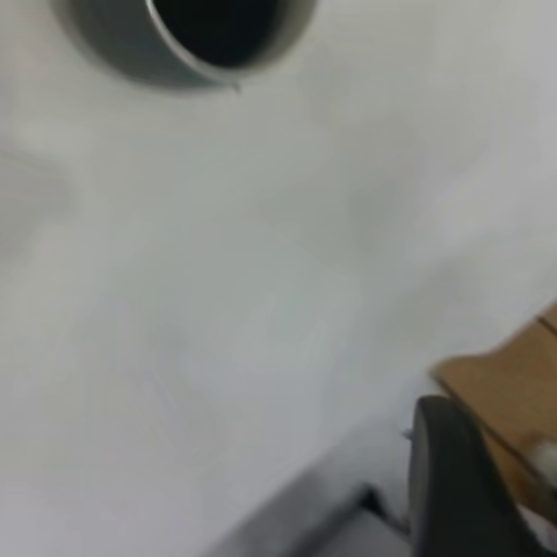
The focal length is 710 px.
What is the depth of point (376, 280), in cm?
47.9
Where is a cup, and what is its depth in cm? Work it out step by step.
Pixel: (128, 48)
Opposite edges: (74, 45), (294, 45)
Apparent span = 294 - 74 = 220 px
Real span ≈ 10.6 cm
Distance from the camera = focal length × real span / apparent span = 710 × 10.6 / 220 = 34.2 cm
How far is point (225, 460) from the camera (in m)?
0.45
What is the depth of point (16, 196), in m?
0.35
